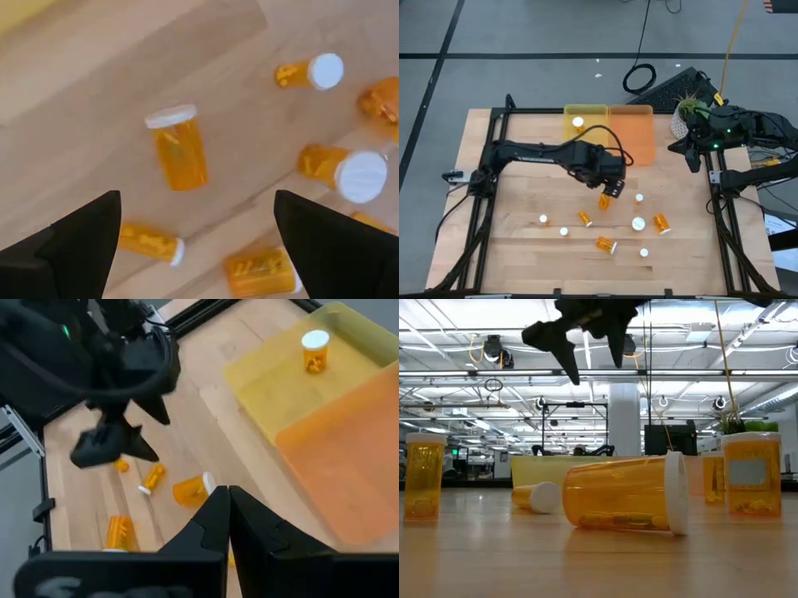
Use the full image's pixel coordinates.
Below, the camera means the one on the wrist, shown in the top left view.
Query: What is the lateral distance, with direction, from the gripper tips to the fallen bottle at (178,149) in mm? Roughly is fine.
Result: Left: 7 millimetres.
